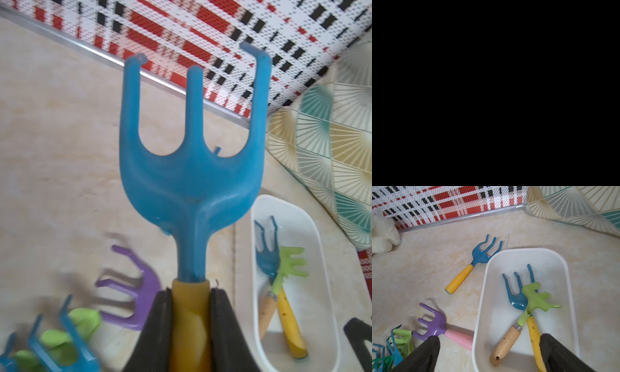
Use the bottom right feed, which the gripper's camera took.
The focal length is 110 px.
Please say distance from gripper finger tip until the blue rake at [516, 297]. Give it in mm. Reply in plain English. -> Straight-line range from the fingertips to the blue rake at [516, 297]: 176 millimetres.
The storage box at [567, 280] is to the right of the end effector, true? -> Yep.
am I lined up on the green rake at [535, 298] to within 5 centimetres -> Nope.
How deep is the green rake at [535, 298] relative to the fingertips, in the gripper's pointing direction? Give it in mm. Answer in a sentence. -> The green rake at [535, 298] lies ahead of the gripper tips, along the gripper axis, by 127 millimetres.
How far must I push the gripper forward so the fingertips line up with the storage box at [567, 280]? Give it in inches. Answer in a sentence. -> The remaining forward travel before the fingers are even with the storage box at [567, 280] is 4.5 inches.
